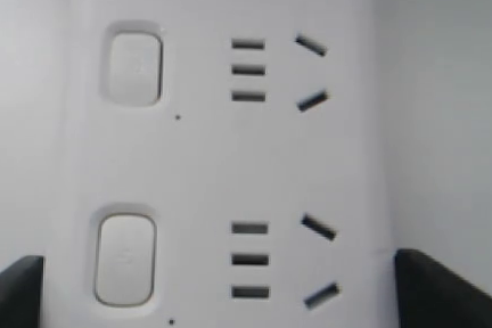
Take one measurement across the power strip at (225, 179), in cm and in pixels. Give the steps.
True size ≈ 6.2 cm
Edge pixels: (62, 179), (384, 179)
Size in pixels = 384 - 62 = 322 px
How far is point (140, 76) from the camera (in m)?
0.110
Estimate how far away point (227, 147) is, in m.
0.107
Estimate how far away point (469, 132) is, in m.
0.151
